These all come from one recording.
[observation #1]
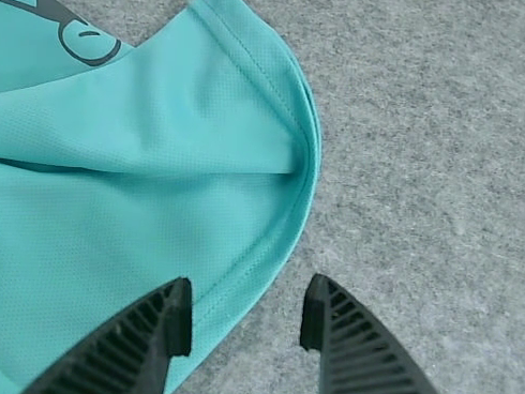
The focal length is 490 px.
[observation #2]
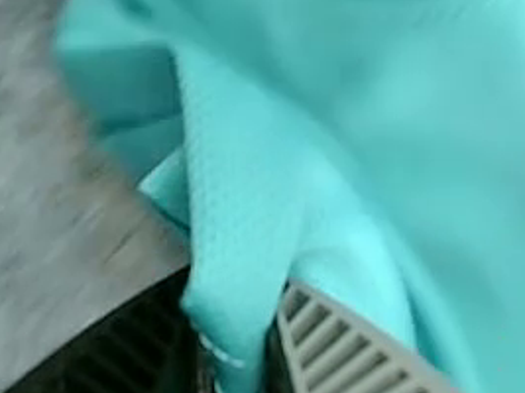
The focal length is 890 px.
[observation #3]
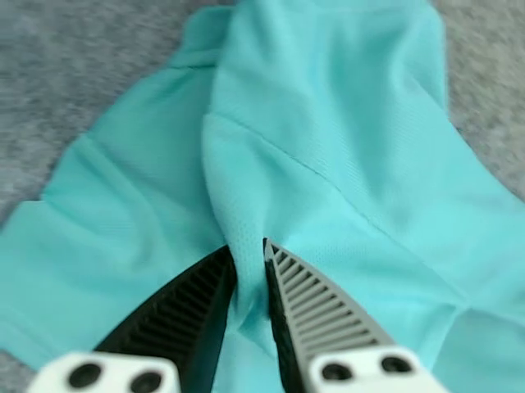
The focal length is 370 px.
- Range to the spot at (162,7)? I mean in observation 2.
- It's 14.5 centimeters away.
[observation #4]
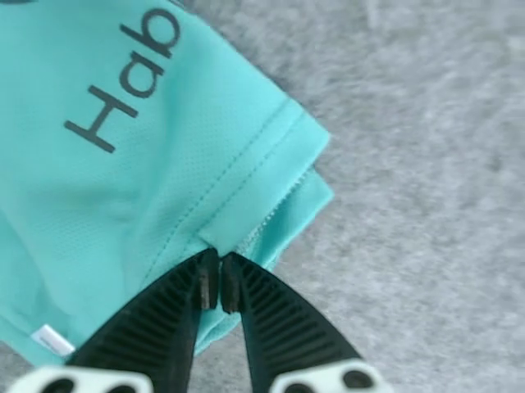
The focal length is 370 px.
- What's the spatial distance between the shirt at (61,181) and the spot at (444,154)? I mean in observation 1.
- My estimate is 18.1 centimeters.
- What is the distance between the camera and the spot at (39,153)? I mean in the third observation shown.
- That's 15.3 centimeters.
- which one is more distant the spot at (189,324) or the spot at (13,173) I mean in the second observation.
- The spot at (13,173) is farther.
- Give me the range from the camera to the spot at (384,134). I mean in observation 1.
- 24.7 centimeters or so.
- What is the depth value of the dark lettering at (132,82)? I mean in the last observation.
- Close to 12.2 centimeters.
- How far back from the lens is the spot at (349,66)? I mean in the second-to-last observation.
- 15.3 centimeters or so.
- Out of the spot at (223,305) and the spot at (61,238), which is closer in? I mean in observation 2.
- The closer one is the spot at (223,305).
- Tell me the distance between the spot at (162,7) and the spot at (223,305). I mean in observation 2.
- Roughly 5.3 centimeters.
